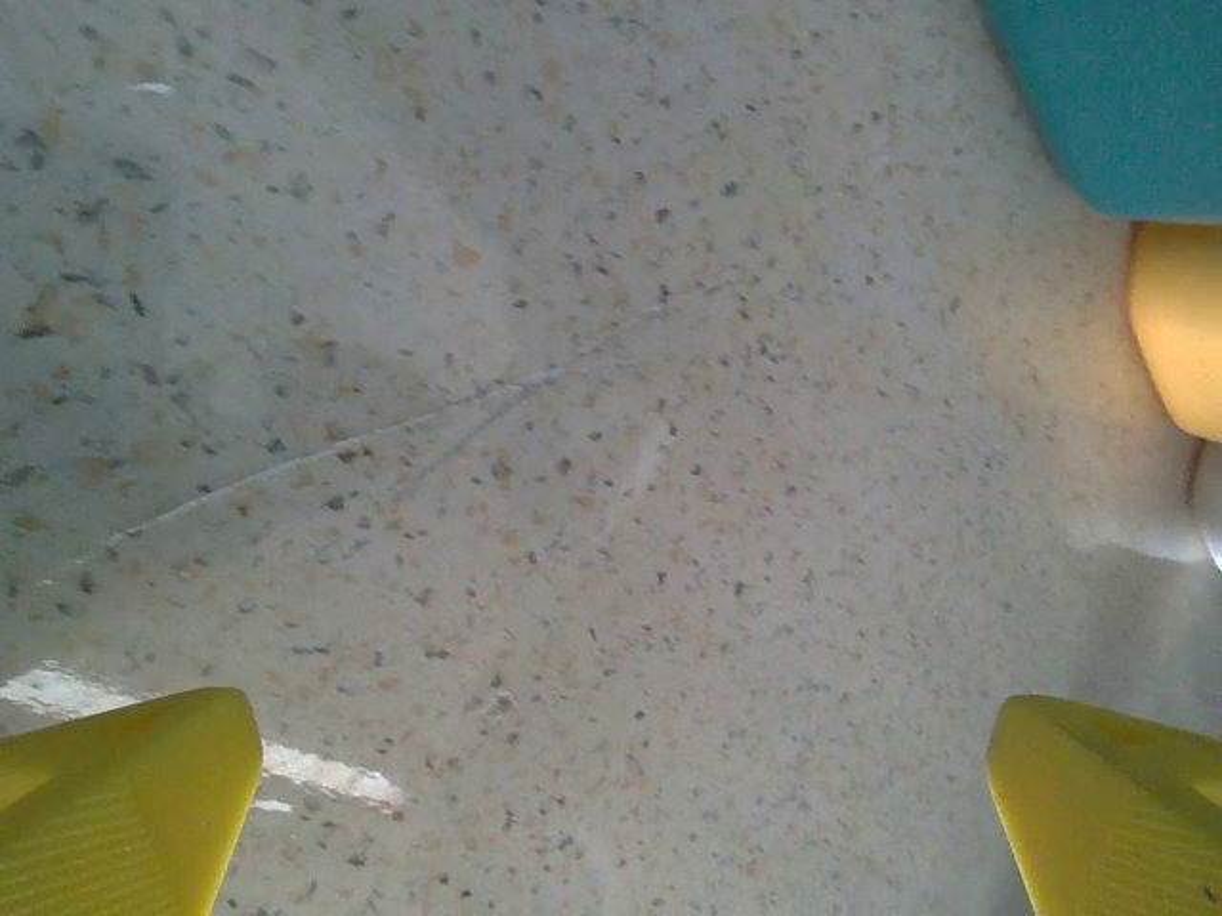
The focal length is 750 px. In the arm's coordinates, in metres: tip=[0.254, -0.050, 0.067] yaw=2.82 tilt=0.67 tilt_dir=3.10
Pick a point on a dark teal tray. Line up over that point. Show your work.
Dark teal tray: at (1127, 96)
Spot straight below the gripper: (432, 567)
Error right in the picture: about 0.162 m
Error up in the picture: about 0.089 m
Picture right, in the arm's axes = (cos(yaw), sin(yaw)) = (cos(2.82), sin(2.82)) = (-0.949, 0.316)
Picture up, in the arm's axes = (-sin(yaw), cos(yaw)) = (-0.316, -0.949)
Move = error right * picture right + error up * picture up = 0.162 * (-0.949, 0.316) + 0.089 * (-0.316, -0.949) = (-0.182, -0.033) m
Target = tip + move = (0.254, -0.050) + (-0.182, -0.033) = (0.072, -0.083) m
Length of the move = sqrt((-0.182)^2 + (-0.033)^2) = 0.185 m
Lined up before the move (within 0.02 m)? 0.185 >= 0.02, so no
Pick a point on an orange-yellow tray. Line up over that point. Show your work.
Orange-yellow tray: at (1180, 325)
Spot straight below the gripper: (432, 567)
Error right in the picture: about 0.266 m
Error up in the picture: about 0.027 m
Picture right, in the arm's axes = (cos(yaw), sin(yaw)) = (cos(2.82), sin(2.82)) = (-0.949, 0.316)
Picture up, in the arm's axes = (-sin(yaw), cos(yaw)) = (-0.316, -0.949)
Move = error right * picture right + error up * picture up = 0.266 * (-0.949, 0.316) + 0.027 * (-0.316, -0.949) = (-0.261, 0.058) m
Target = tip + move = (0.254, -0.050) + (-0.261, 0.058) = (-0.007, 0.008) m
Length of the move = sqrt((-0.261)^2 + 0.058^2) = 0.267 m
Lined up before the move (within 0.02 m)? 0.267 >= 0.02, so no
